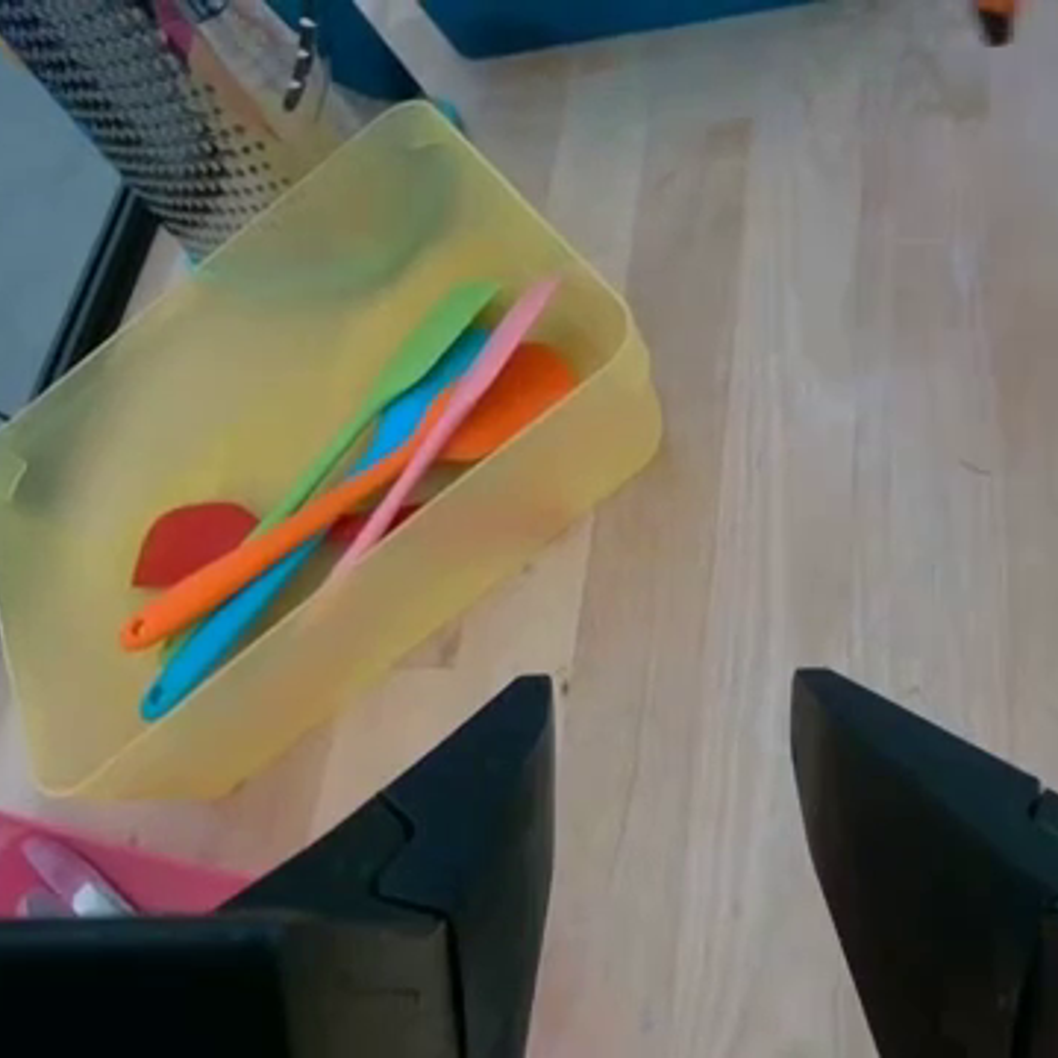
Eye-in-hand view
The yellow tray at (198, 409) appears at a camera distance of 44 centimeters.
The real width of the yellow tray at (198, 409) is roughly 26 centimeters.
